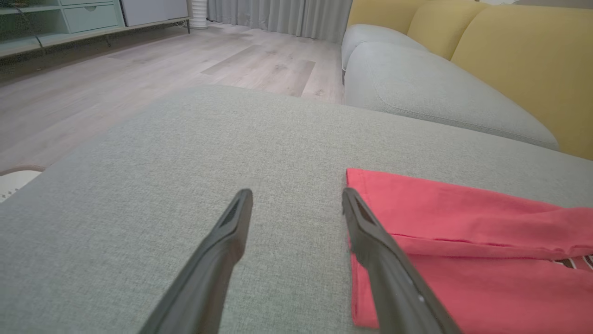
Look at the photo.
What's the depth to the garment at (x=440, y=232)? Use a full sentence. From where the picture was taken, the garment at (x=440, y=232) is about 20.1 centimeters away.
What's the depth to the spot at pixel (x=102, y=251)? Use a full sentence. From where the picture was taken, the spot at pixel (x=102, y=251) is about 17.0 centimeters away.
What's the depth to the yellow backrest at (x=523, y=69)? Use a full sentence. From where the picture was taken, the yellow backrest at (x=523, y=69) is about 80.3 centimeters away.
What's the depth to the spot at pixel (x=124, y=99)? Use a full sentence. From where the picture was taken, the spot at pixel (x=124, y=99) is about 112.5 centimeters away.
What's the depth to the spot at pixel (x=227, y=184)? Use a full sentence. From where the picture was taken, the spot at pixel (x=227, y=184) is about 22.7 centimeters away.
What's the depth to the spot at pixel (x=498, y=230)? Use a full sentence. From where the picture was taken, the spot at pixel (x=498, y=230) is about 20.1 centimeters away.
